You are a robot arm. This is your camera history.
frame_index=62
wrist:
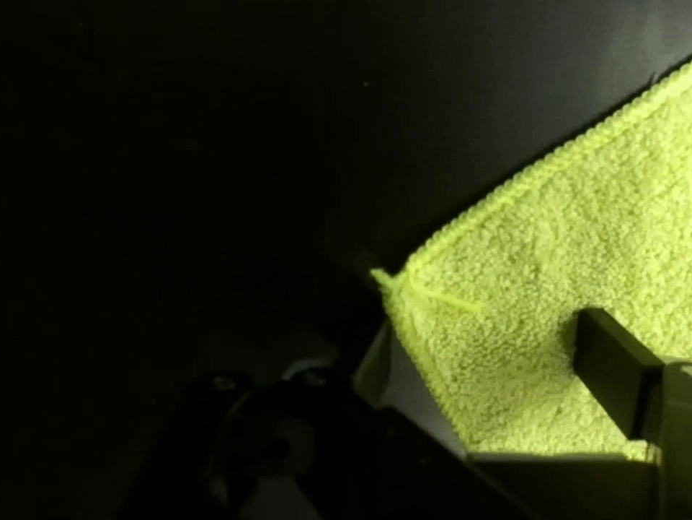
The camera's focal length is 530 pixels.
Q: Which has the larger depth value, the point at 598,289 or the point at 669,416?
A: The point at 598,289
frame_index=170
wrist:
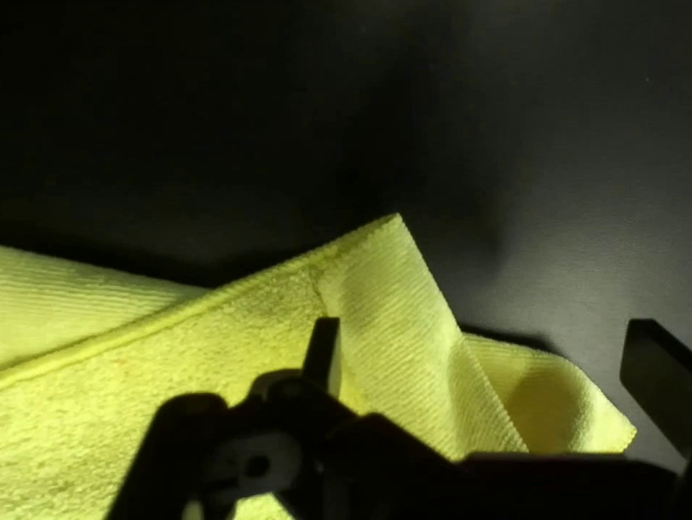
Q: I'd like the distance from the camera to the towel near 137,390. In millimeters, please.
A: 198 mm
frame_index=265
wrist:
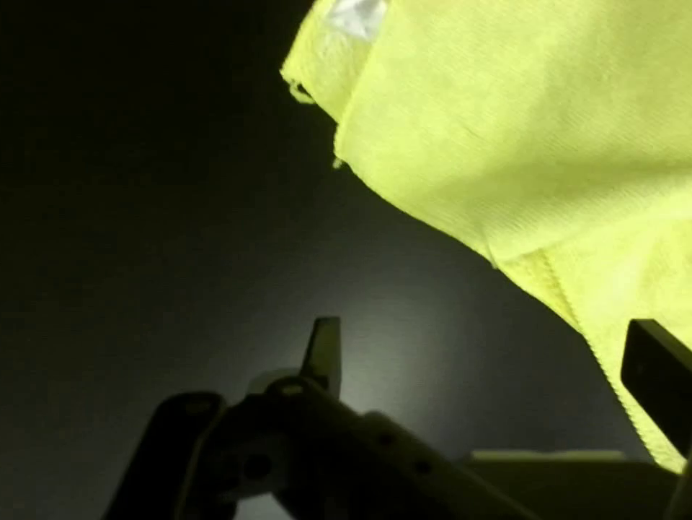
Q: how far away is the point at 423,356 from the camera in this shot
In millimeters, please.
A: 259 mm
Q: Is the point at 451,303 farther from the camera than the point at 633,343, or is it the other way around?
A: The point at 451,303
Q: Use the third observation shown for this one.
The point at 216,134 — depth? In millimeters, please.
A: 254 mm
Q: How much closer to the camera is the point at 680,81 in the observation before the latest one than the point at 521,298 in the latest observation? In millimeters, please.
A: 54 mm
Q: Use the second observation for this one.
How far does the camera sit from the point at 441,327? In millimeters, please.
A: 181 mm
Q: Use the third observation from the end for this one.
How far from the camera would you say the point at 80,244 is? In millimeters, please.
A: 148 mm
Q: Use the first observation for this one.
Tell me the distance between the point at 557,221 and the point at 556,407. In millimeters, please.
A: 62 mm
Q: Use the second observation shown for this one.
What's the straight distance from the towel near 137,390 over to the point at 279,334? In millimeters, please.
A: 55 mm
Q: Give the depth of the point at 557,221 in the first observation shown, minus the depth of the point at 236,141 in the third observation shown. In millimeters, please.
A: -104 mm
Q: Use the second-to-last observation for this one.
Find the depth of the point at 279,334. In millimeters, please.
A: 194 mm
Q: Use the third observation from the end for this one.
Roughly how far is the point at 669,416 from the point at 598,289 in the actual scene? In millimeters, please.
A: 68 mm
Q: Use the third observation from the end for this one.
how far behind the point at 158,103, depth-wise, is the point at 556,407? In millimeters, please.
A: 29 mm
